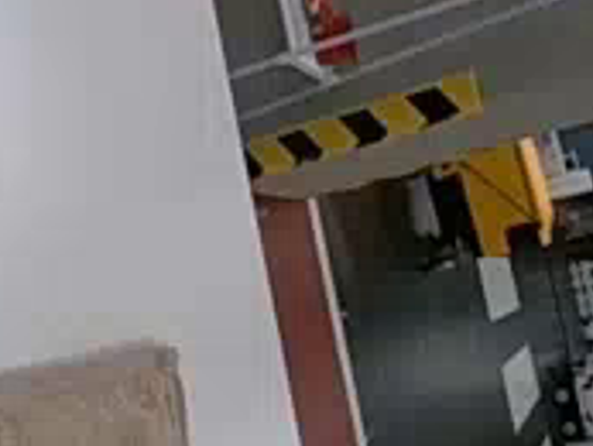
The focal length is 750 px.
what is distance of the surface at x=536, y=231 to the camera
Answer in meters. 4.573m
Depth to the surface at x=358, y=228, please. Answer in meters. 3.771m
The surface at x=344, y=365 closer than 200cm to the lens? no
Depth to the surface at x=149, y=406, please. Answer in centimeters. 37.1cm
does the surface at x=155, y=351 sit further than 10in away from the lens yes
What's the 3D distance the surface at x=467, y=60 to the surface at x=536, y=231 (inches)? 108.0in
